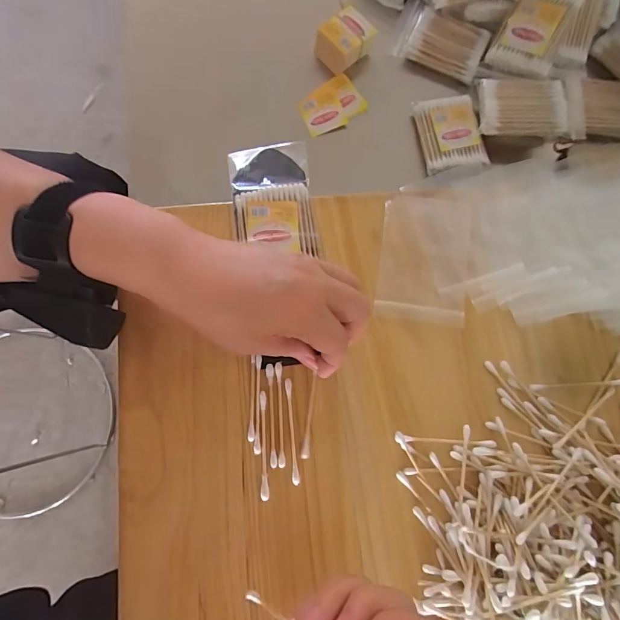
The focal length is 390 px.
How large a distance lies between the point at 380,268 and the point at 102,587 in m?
0.406

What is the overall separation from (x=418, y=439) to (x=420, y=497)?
0.038 meters

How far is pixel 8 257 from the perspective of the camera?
0.248 meters

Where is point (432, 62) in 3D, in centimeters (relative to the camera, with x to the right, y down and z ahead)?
(12.4, -25.2, 40.2)

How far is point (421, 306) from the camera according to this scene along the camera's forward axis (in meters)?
0.303

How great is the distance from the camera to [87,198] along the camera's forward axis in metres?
0.235

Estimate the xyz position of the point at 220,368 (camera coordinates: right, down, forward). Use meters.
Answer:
(-0.066, 0.043, 0.291)

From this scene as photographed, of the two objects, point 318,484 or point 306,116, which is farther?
point 306,116

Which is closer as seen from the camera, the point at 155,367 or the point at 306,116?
the point at 155,367

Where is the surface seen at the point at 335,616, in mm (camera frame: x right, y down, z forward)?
(13, 158, 204)

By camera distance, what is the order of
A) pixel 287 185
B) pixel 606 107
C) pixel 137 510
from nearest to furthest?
pixel 137 510
pixel 287 185
pixel 606 107

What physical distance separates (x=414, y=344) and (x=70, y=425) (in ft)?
2.400

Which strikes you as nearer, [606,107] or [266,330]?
[266,330]

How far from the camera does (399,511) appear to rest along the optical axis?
0.274 m

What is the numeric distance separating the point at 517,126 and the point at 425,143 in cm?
8.2

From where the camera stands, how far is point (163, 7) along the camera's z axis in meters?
1.350

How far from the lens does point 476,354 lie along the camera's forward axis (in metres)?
0.297

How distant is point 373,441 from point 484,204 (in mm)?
209

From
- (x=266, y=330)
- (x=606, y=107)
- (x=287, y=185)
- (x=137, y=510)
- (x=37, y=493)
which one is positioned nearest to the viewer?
(x=266, y=330)

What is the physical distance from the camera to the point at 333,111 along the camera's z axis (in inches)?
15.50

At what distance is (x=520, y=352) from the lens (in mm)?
297

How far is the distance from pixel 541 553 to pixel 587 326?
0.164 m

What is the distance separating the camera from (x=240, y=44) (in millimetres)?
1461
